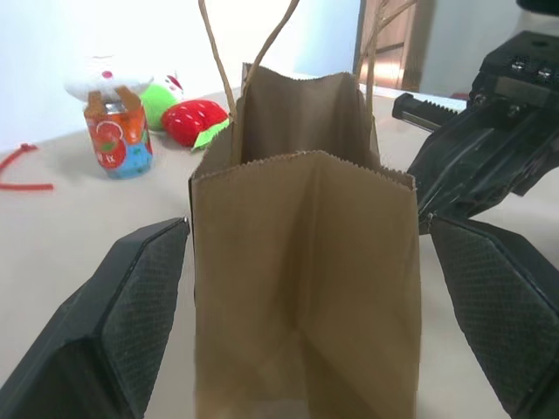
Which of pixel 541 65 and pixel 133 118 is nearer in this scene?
pixel 541 65

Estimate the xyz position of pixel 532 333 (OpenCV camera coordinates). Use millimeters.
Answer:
(45, 22, 62)

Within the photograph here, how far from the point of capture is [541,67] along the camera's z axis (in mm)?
136

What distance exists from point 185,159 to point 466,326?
1.403 ft

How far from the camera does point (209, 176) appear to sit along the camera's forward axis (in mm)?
105

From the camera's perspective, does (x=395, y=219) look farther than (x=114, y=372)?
Yes

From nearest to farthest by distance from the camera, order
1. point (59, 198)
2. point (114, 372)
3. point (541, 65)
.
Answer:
point (114, 372) → point (541, 65) → point (59, 198)

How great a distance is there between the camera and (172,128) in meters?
0.477

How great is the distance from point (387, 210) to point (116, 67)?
1.218ft

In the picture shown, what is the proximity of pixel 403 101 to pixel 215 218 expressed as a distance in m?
0.164

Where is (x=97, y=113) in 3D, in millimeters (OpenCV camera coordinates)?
(-192, -104, 368)

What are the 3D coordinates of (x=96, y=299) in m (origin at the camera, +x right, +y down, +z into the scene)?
(-0.032, 0.015, 0.061)

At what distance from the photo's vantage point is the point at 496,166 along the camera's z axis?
136 millimetres

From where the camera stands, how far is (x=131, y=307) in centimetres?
6.5

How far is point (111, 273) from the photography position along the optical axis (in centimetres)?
6.7

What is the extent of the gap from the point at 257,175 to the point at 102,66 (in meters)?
0.343

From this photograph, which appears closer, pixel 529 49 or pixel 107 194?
pixel 529 49

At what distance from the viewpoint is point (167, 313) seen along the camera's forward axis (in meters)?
0.081

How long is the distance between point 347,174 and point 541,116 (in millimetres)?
93

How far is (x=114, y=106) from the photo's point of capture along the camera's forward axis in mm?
374

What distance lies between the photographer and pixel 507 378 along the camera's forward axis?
0.068 m

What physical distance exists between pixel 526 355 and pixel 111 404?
0.075m

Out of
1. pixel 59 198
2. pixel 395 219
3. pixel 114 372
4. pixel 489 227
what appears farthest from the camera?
pixel 59 198
